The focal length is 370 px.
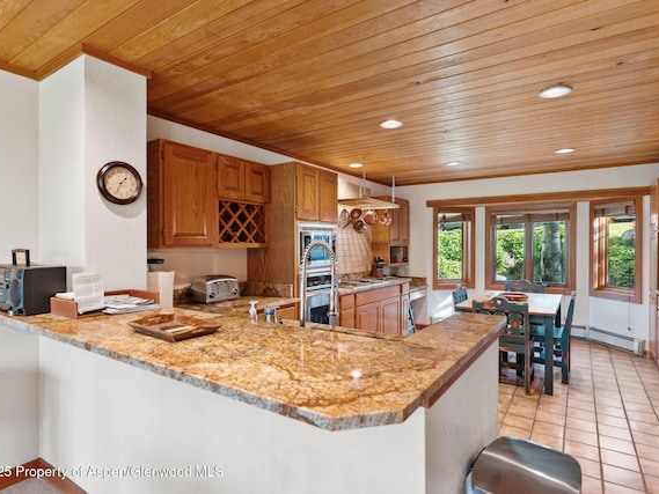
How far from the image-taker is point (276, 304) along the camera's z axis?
3093 mm

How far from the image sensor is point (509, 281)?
5.18 m

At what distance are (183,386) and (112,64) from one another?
5.71 feet

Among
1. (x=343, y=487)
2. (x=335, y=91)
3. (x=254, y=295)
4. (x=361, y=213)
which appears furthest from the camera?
(x=361, y=213)

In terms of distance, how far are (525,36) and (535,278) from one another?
4594mm

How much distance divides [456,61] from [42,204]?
252cm

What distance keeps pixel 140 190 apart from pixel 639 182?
5376 millimetres

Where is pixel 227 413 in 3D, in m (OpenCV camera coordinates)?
(-0.38, 0.62, 1.41)

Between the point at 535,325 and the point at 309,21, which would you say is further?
the point at 535,325

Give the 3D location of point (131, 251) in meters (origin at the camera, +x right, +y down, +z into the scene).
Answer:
(-1.12, 0.03, 2.15)

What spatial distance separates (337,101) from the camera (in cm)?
266

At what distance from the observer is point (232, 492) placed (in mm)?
1425

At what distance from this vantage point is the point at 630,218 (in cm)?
485

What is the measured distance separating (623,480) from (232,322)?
2458mm

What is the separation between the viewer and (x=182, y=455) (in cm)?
157

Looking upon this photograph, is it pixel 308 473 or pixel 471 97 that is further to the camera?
pixel 471 97

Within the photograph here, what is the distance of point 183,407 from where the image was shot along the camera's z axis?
1.55 metres

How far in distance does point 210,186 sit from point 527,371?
3.21m

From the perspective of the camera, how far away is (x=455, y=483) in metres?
1.26

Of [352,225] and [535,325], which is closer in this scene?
[535,325]

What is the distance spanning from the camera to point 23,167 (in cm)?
221

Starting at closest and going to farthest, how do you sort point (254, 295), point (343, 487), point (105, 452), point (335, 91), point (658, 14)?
point (343, 487)
point (658, 14)
point (105, 452)
point (335, 91)
point (254, 295)

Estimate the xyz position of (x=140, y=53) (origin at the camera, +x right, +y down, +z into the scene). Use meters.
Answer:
(-0.99, -1.02, 2.00)
